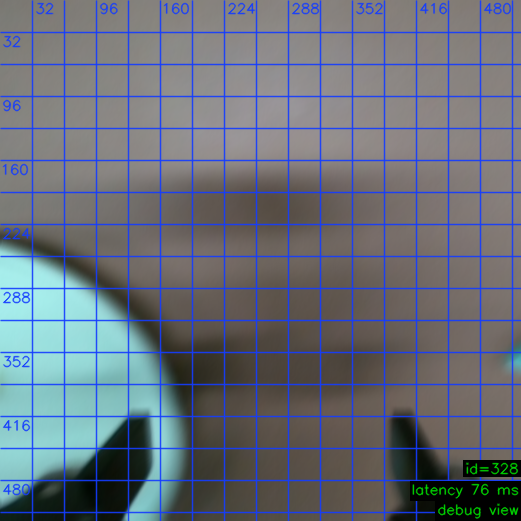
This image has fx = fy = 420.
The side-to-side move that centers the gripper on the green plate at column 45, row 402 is 11.8 centimetres left.
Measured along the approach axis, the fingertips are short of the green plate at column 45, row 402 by 4.7 centimetres.
